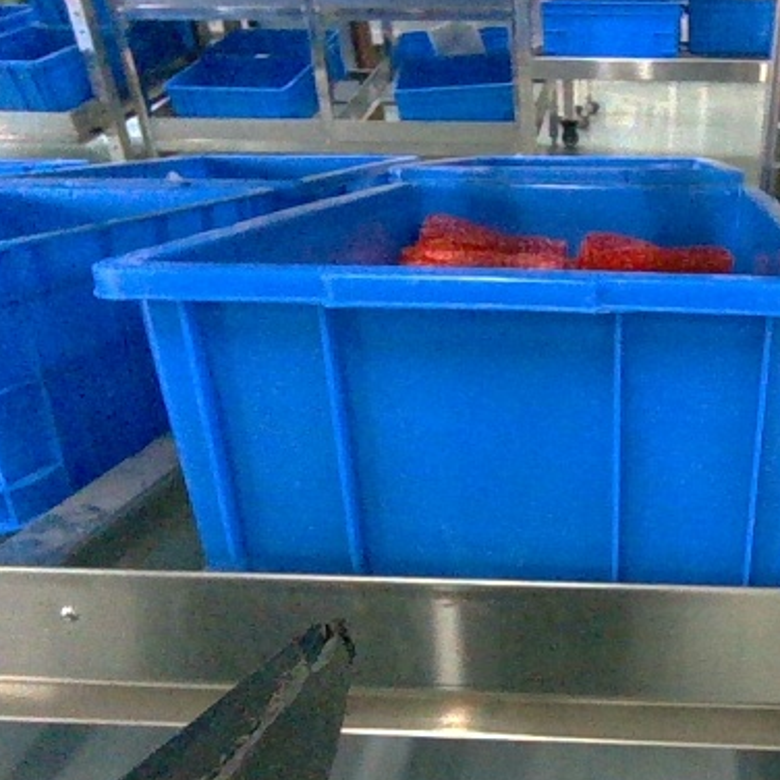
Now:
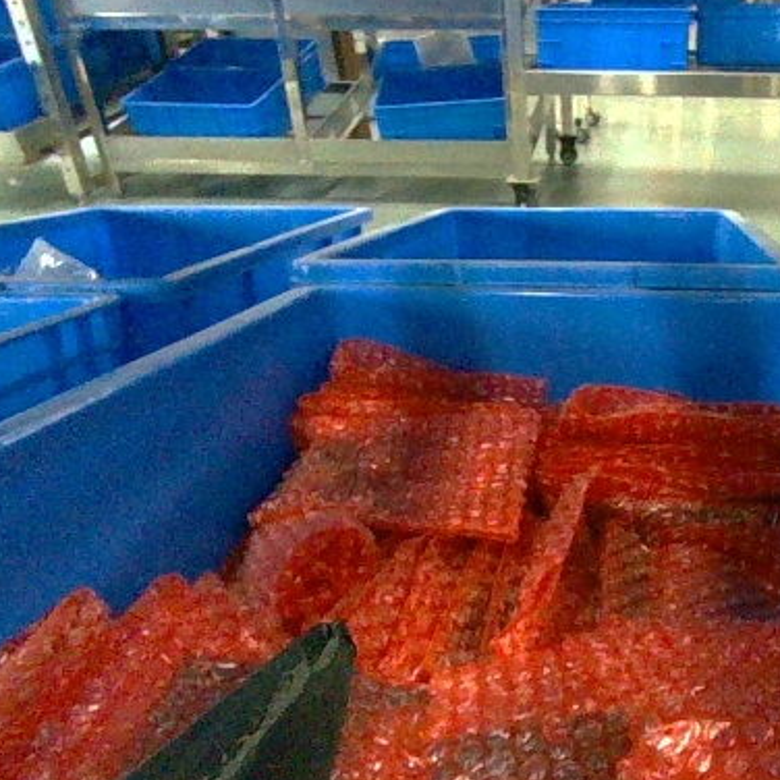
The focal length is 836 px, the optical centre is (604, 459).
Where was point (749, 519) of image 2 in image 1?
hidden
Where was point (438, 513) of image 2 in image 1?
hidden
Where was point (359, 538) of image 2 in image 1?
hidden
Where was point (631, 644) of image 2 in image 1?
hidden
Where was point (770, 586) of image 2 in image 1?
hidden
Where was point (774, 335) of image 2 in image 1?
[722, 213]
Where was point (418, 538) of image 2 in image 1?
hidden
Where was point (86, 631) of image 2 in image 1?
hidden
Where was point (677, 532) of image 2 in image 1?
hidden
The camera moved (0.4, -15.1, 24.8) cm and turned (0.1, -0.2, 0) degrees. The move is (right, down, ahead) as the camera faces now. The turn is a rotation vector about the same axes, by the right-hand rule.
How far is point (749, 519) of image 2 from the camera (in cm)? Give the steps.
Same point in image 1: hidden, so can't triangulate
Depth ≈ 44.9 cm
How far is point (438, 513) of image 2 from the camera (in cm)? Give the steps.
Same point in image 1: hidden, so can't triangulate
Depth ≈ 40.7 cm
